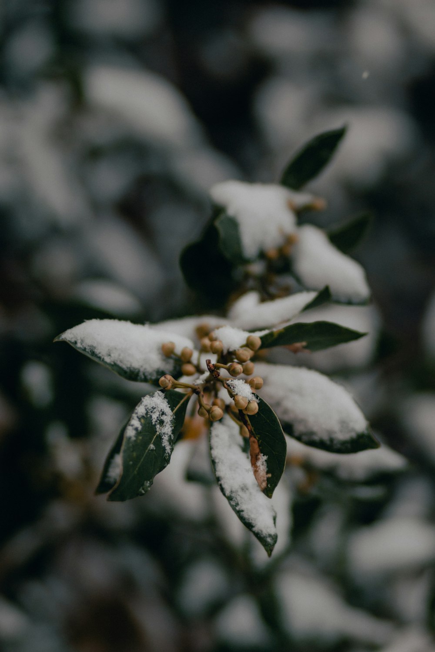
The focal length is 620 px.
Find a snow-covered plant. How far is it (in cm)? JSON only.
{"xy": [239, 347], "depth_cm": 27.2}
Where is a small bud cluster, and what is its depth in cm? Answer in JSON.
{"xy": [222, 362], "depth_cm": 27.5}
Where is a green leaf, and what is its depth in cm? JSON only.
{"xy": [241, 482], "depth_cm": 25.1}
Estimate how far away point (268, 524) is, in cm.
24.3
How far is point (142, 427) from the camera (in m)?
0.23
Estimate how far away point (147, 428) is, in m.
0.24
